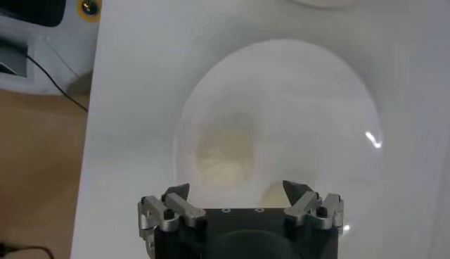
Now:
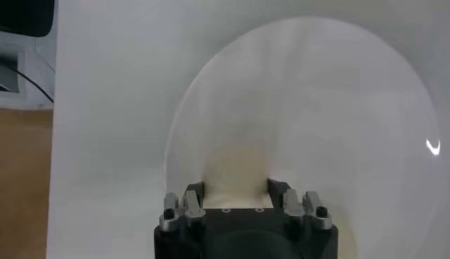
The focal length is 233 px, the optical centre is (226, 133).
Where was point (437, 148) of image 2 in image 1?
[379, 143]
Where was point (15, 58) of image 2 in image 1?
[24, 44]
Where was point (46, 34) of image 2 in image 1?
[56, 25]
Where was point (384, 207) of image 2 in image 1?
[337, 186]
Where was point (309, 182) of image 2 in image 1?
[281, 163]
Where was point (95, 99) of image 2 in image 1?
[123, 88]
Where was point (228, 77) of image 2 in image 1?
[225, 79]
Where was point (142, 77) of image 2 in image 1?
[160, 73]
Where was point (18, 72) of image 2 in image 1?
[28, 58]
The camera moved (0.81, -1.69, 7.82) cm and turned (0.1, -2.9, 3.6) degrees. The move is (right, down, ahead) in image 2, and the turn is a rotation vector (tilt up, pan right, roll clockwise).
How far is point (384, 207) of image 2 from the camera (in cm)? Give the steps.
In image 1: (337, 186)
Lens distortion: small
With the camera's turn undone = (337, 186) rotated by (-0.1, 2.9, -3.6) degrees = (355, 180)
Disparity in x = 355 - 384 = -29 px
Pixels from centre = 355 - 226 = 129 px
Depth = (focal length * move right - pixels from centre * move ahead) / disparity = (233 * 0.81 - 129 * 7.82) / (-29) = (188.73 - 1008.78) / (-29) = -820.05 / (-29) = 28.3 cm
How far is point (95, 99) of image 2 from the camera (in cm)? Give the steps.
In image 1: (123, 88)
Lens distortion: small
With the camera's turn undone = (123, 88) rotated by (-0.1, 2.9, -3.6) degrees = (134, 95)
Disparity in x = 134 - 95 = 39 px
Pixels from centre = 134 - 226 = -92 px
Depth = (focal length * move right - pixels from centre * move ahead) / disparity = (233 * 0.81 - (-92) * 7.82) / 39 = (188.73 - (-719.44)) / 39 = 908.17 / 39 = 23.3 cm
